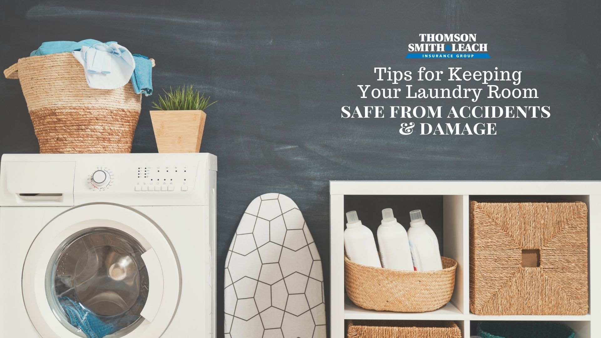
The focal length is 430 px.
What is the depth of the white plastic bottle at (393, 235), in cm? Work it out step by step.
Edge pixels: (387, 208), (400, 270)
Real size ≈ 21.6 cm
Size in the image = √((400 − 387)² + (270 − 208)²) = 63 px
Depth = focal length × real size ÷ size in the image = 430 × 21.6 ÷ 63 = 147.4 cm
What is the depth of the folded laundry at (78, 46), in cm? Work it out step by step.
Edge pixels: (31, 52), (117, 42)
Real size ≈ 29.7 cm
Size in the image = √((117 − 31)² + (52 − 42)²) = 87 px
Depth = focal length × real size ÷ size in the image = 430 × 29.7 ÷ 87 = 146.8 cm
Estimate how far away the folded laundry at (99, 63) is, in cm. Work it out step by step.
Edge pixels: (73, 56), (133, 56)
Real size ≈ 19.9 cm
Size in the image = 133 − 73 = 60 px
Depth = focal length × real size ÷ size in the image = 430 × 19.9 ÷ 60 = 142.6 cm
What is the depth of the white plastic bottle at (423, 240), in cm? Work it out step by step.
Edge pixels: (416, 209), (429, 271)
Real size ≈ 21.4 cm
Size in the image = √((429 − 416)² + (271 − 209)²) = 63 px
Depth = focal length × real size ÷ size in the image = 430 × 21.4 ÷ 63 = 146.1 cm
